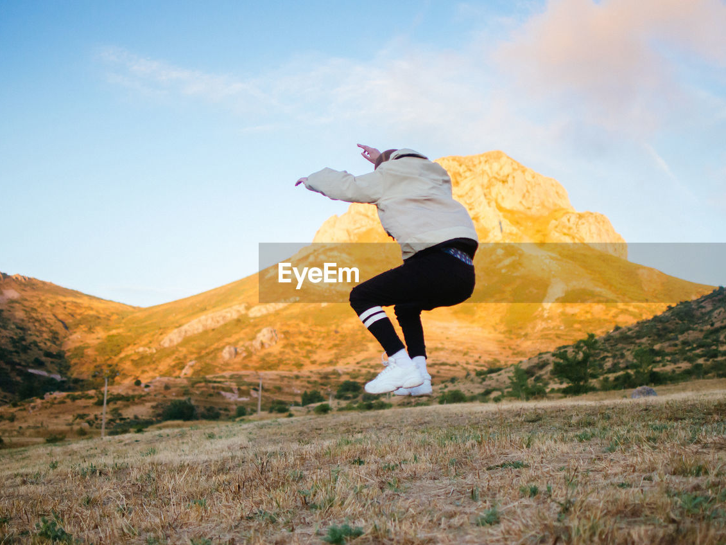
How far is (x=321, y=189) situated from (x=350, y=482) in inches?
99.5

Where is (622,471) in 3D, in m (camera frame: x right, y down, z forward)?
(1.85, 1.41, 3.60)

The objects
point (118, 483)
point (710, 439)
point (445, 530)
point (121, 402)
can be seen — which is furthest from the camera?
point (121, 402)

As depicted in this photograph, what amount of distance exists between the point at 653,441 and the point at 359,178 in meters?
3.74

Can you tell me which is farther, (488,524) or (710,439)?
(710,439)

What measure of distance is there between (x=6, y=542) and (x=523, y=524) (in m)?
3.63

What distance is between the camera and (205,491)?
4.58 metres

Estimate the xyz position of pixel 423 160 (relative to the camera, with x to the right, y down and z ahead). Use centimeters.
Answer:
(58, -105, 481)

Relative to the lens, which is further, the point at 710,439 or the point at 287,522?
the point at 710,439

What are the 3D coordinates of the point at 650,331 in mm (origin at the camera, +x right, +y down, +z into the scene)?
(30459, 6263, 53329)

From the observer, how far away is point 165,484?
512 centimetres

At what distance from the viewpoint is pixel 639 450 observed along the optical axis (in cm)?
419

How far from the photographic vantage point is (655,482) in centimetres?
321

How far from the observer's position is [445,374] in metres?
72.9

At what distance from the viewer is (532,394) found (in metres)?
33.3

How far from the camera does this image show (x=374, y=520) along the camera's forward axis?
9.75 feet

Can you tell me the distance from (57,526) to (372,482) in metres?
2.38

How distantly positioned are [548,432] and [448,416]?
711 centimetres

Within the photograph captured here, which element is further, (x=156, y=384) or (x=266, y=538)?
(x=156, y=384)

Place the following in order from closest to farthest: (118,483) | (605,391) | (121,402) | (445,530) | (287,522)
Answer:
(445,530), (287,522), (118,483), (605,391), (121,402)

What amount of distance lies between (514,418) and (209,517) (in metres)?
7.81

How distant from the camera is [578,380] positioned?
3250cm

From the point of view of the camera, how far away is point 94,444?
24732mm
